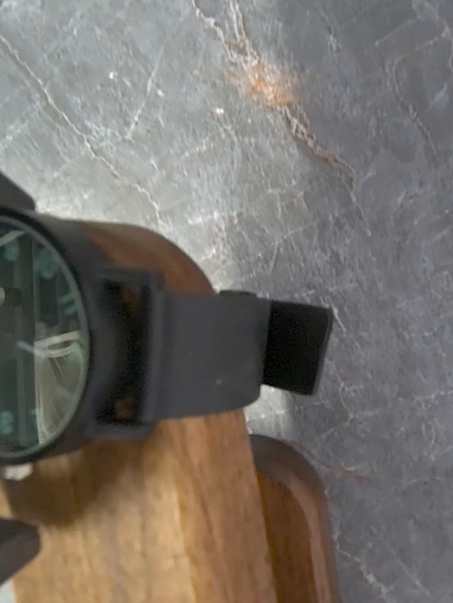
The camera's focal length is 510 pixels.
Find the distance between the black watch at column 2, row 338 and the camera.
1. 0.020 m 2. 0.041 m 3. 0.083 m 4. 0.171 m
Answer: 3. 0.083 m
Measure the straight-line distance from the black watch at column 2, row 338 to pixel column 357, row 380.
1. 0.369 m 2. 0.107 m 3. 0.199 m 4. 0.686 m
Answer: 2. 0.107 m
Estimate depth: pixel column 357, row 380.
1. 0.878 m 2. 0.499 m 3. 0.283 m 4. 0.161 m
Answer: 4. 0.161 m
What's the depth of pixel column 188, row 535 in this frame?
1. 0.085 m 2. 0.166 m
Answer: 1. 0.085 m
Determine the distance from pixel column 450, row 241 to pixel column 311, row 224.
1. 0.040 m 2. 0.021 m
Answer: 1. 0.040 m
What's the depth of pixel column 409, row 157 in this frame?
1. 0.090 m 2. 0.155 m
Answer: 2. 0.155 m
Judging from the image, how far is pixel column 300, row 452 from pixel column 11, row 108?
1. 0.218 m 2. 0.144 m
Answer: 2. 0.144 m
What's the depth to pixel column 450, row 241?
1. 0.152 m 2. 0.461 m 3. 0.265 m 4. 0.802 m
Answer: 1. 0.152 m
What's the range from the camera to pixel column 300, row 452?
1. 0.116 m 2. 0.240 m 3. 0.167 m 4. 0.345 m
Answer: 3. 0.167 m
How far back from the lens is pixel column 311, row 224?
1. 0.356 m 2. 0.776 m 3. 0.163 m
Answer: 3. 0.163 m
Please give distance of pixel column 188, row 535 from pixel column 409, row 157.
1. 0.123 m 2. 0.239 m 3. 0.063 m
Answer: 1. 0.123 m
